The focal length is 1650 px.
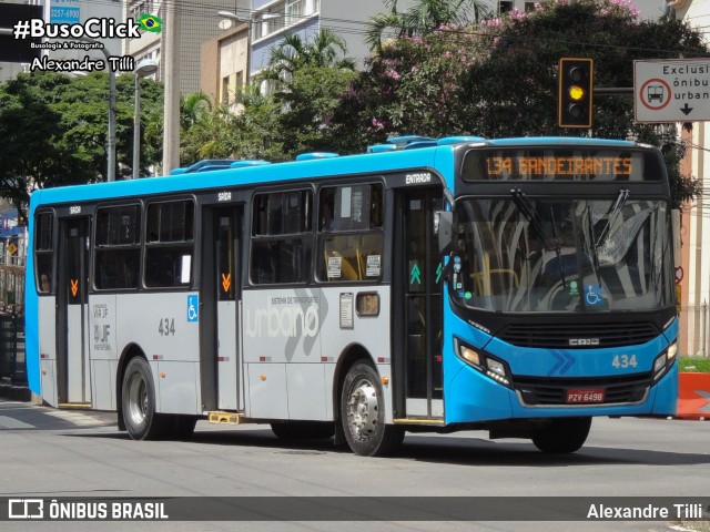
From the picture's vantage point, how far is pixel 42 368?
22.4m

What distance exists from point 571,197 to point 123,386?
291 inches

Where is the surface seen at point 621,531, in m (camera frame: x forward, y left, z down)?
(10.66, -1.72, 1.72)

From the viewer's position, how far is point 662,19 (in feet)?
123

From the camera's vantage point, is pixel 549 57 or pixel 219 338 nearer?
pixel 219 338

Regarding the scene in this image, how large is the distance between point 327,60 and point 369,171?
123ft

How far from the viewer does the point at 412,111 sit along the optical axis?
3784cm

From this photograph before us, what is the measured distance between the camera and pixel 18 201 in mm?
57938

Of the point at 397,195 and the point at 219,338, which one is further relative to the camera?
the point at 219,338

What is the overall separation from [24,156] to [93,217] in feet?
116

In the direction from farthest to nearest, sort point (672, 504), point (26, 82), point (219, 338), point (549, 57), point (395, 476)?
point (26, 82) > point (549, 57) > point (219, 338) > point (395, 476) > point (672, 504)

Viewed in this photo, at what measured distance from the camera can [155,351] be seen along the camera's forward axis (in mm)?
20078

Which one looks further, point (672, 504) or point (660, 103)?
point (660, 103)

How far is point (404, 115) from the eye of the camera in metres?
37.7

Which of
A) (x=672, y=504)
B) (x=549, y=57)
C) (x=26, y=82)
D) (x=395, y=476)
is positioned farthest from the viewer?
(x=26, y=82)

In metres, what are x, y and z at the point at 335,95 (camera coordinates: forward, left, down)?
(45.22, 0.53, -4.67)

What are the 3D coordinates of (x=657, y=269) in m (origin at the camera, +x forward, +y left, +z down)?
(15.88, -2.91, 0.04)

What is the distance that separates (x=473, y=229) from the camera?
15.4 m

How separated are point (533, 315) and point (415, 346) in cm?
132

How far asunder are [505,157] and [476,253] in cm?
99

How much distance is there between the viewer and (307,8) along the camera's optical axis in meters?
61.7

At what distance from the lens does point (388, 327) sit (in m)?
16.0

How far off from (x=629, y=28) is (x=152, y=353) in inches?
756
